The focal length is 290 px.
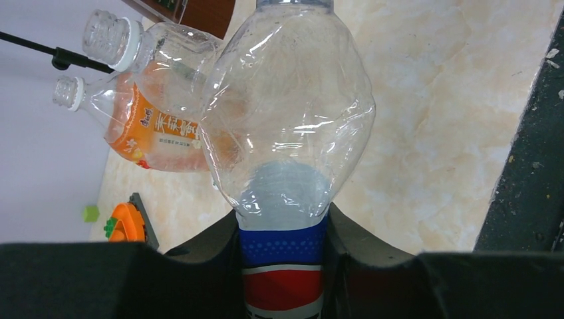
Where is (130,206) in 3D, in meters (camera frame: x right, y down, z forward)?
(-0.280, 0.084, 0.511)

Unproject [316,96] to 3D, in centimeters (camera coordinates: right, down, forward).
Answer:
(0.9, -2.0, 8.9)

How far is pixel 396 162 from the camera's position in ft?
0.823

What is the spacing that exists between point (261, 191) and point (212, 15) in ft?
1.316

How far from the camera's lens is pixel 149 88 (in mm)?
184

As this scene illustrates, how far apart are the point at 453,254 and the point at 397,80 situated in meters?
0.251

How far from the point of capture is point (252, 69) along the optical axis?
0.286ft

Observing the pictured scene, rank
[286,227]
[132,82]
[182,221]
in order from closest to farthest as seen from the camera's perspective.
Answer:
[286,227] → [132,82] → [182,221]

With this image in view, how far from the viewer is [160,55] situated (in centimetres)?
17.2

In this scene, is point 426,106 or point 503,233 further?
point 426,106

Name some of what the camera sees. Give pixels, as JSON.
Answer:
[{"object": "blue-labelled clear bottle", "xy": [293, 119]}, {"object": "plain clear bottle", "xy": [173, 60]}]

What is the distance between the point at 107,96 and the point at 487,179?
0.328 meters

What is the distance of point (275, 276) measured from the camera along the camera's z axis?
8.8 centimetres

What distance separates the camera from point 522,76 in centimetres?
20.3

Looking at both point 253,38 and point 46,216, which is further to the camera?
point 46,216

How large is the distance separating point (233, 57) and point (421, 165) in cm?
20.1

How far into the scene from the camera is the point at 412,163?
0.243 metres

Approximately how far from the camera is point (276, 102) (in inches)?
3.46
